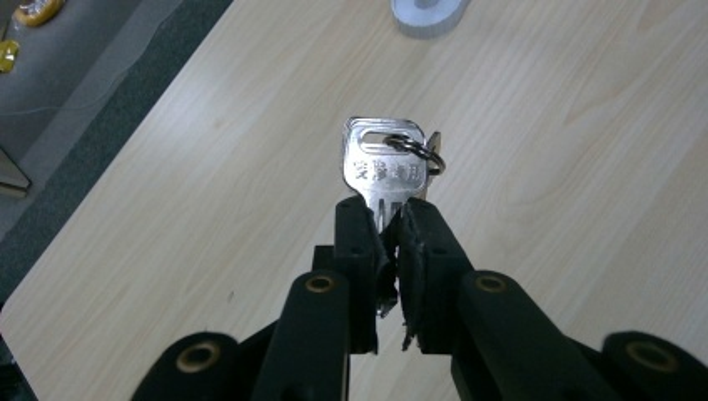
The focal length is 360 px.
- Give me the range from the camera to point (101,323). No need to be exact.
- Approx. 32 centimeters
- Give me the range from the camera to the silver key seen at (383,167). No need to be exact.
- Approx. 12 centimeters
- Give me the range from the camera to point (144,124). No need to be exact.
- Approx. 37 centimeters
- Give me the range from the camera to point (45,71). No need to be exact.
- Approx. 161 centimeters
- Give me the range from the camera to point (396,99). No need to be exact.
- Approx. 30 centimeters
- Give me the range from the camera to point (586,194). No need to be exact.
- Approx. 25 centimeters
